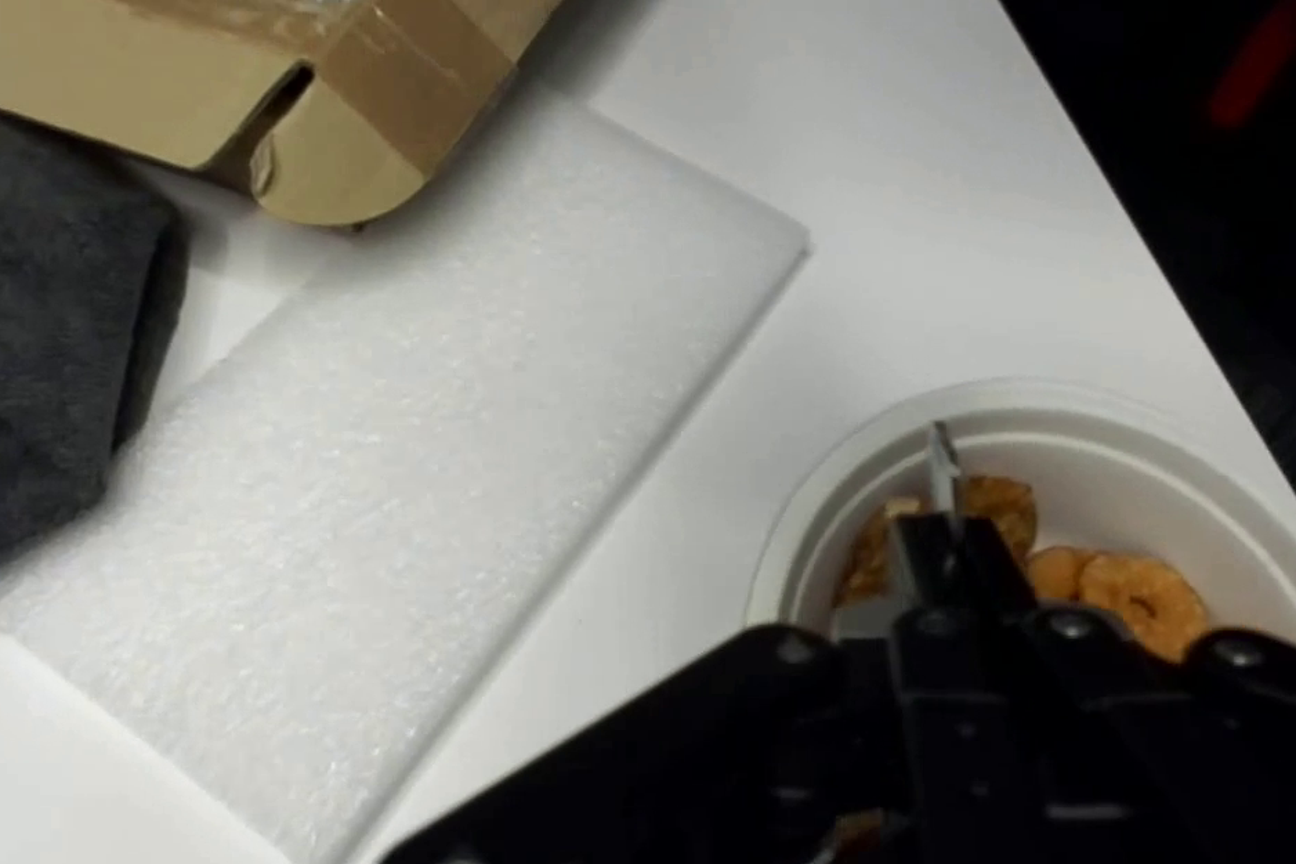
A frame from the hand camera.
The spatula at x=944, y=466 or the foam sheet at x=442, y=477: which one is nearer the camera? spatula
